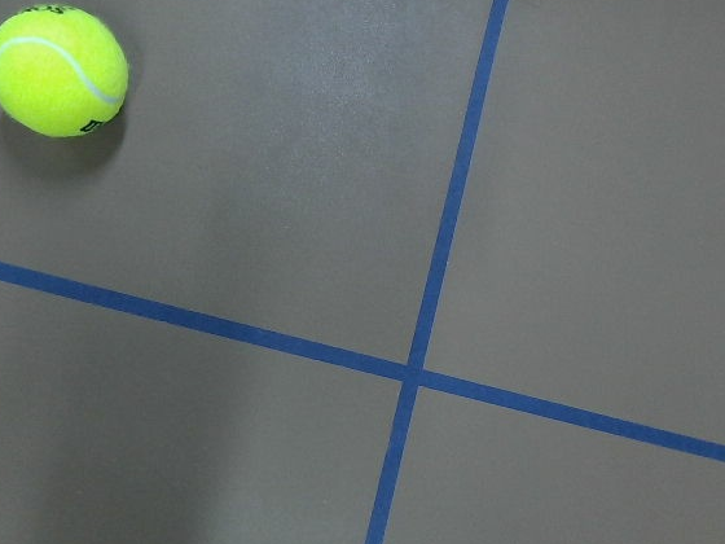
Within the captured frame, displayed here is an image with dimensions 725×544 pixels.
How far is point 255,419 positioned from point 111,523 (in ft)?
0.308

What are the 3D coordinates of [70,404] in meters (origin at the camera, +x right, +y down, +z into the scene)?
(-0.162, 0.074, 0.330)

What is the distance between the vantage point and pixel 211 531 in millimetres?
335

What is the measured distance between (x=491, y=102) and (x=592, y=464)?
23.7cm

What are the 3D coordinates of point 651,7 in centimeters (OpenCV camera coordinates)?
(20.2, -18.5, 41.5)

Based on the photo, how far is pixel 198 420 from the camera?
1.115 ft

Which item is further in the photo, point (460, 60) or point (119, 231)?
point (460, 60)

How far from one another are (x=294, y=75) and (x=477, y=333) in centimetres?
19.6

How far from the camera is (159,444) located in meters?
0.335

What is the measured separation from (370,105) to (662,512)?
313 mm

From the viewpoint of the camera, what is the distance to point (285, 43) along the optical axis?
37.0 centimetres

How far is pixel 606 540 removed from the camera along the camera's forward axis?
370 mm

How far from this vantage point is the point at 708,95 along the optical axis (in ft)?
1.362

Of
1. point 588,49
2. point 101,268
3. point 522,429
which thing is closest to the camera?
point 101,268

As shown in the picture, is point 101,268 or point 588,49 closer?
point 101,268

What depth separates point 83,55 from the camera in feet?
0.958

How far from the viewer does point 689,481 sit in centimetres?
38.3

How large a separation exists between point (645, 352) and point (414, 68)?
0.773 feet

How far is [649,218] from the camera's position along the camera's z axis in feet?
1.306

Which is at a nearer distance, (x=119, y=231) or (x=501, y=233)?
(x=119, y=231)

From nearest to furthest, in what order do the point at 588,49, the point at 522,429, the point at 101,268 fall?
the point at 101,268 < the point at 522,429 < the point at 588,49

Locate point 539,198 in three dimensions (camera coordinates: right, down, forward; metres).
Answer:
(0.114, -0.047, 0.387)

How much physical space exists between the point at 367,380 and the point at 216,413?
89 mm
